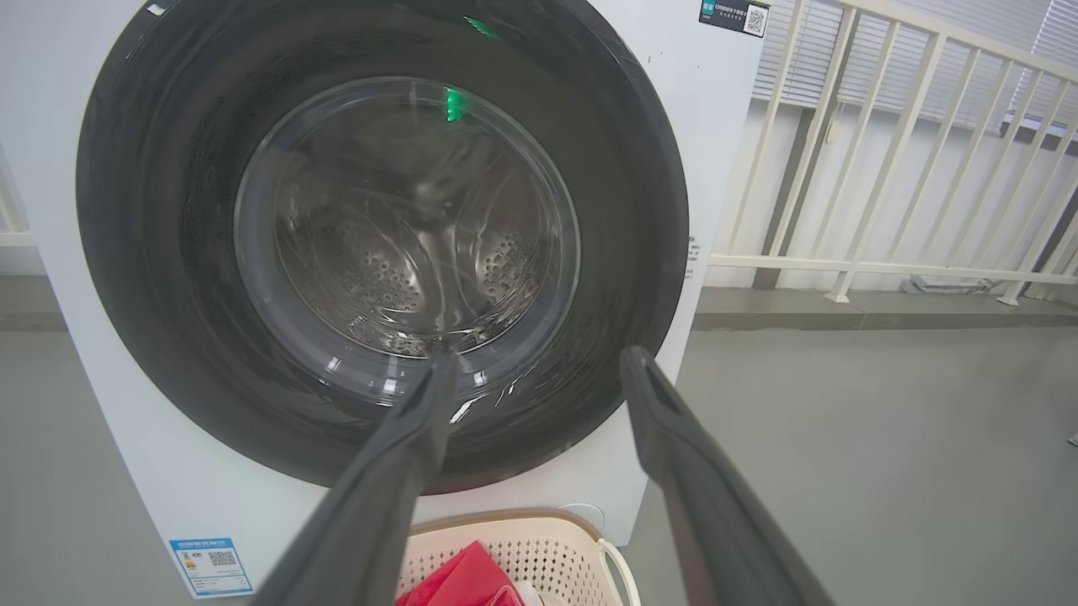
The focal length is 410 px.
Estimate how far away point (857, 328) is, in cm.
148.9
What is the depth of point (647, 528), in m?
0.565
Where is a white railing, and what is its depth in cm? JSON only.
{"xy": [982, 242], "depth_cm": 147.9}
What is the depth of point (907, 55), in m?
1.159
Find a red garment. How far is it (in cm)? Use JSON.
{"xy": [469, 579], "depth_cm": 47.2}
